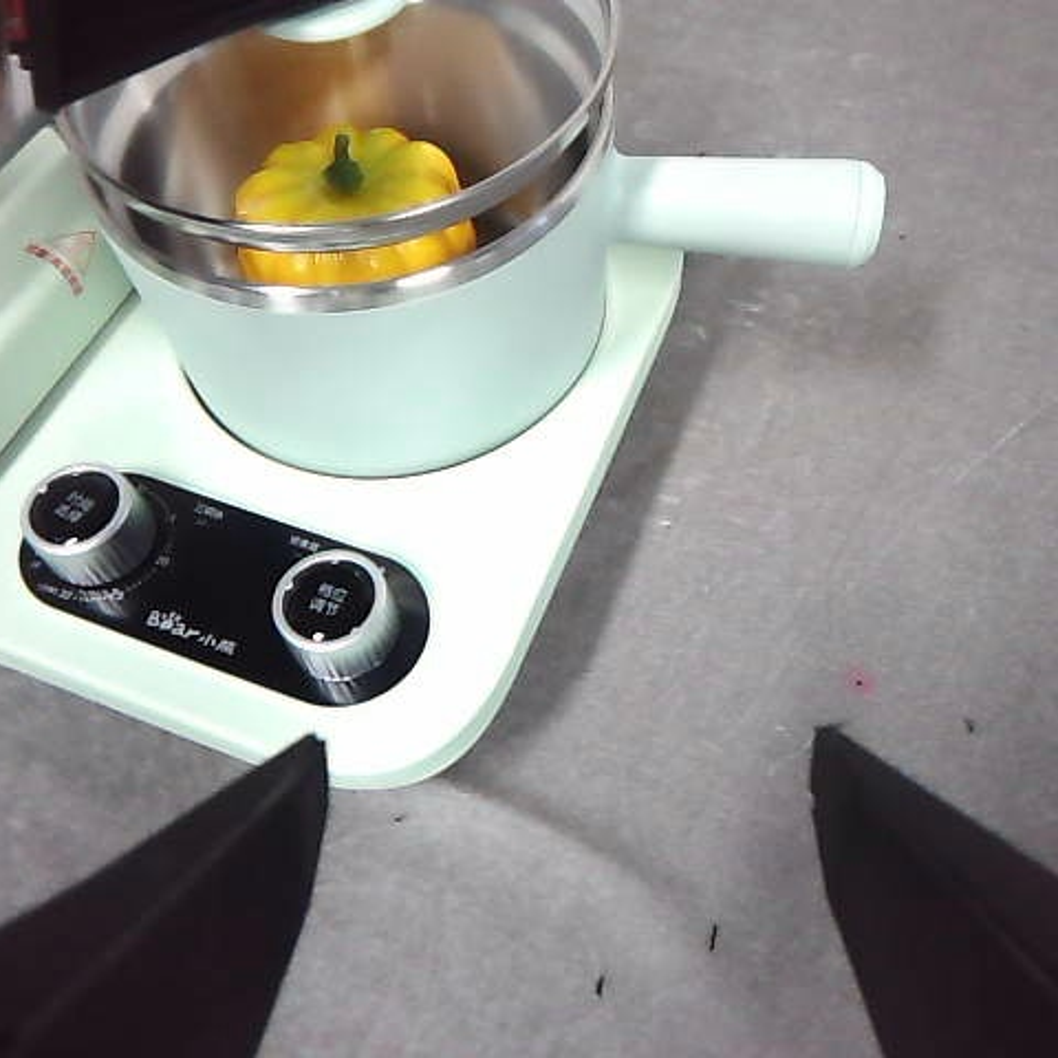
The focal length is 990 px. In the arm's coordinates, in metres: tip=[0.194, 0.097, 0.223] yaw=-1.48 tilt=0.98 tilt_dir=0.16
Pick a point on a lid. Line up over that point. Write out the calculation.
Lid: pixel (541, 170)
Where the gripper would land: (625, 1024)
Gap right in the image: about -0.012 m
Gap up in the image: about 0.184 m
Image right, in the arm's axes = (cos(yaw), sin(yaw)) = (cos(-1.48), sin(-1.48)) = (0.091, -0.996)
Image up, in the arm's axes = (-sin(yaw), cos(yaw)) = (0.996, 0.091)
Move = gap right * image right + gap up * image up = -0.012 * (0.091, -0.996) + 0.184 * (0.996, 0.091) = (0.182, 0.029) m
Goal = tip + move = (0.194, 0.097) + (0.182, 0.029) = (0.376, 0.126) m
Length of the move = sqrt(0.182^2 + 0.029^2) = 0.184 m
Already lined up (within 0.02 m)? 0.184 >= 0.02, so no
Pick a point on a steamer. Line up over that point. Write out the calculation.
Steamer: pixel (391, 362)
Where the gripper would land: (625, 1024)
Gap right in the image: about -0.058 m
Gap up in the image: about 0.151 m
Image right, in the arm's axes = (cos(yaw), sin(yaw)) = (cos(-1.48), sin(-1.48)) = (0.091, -0.996)
Image up, in the arm's axes = (-sin(yaw), cos(yaw)) = (0.996, 0.091)
Move = gap right * image right + gap up * image up = -0.058 * (0.091, -0.996) + 0.151 * (0.996, 0.091) = (0.145, 0.072) m
Goal = tip + move = (0.194, 0.097) + (0.145, 0.072) = (0.339, 0.169) m
Length of the move = sqrt(0.145^2 + 0.072^2) = 0.162 m
Already lined up (within 0.02 m)? 0.162 >= 0.02, so no
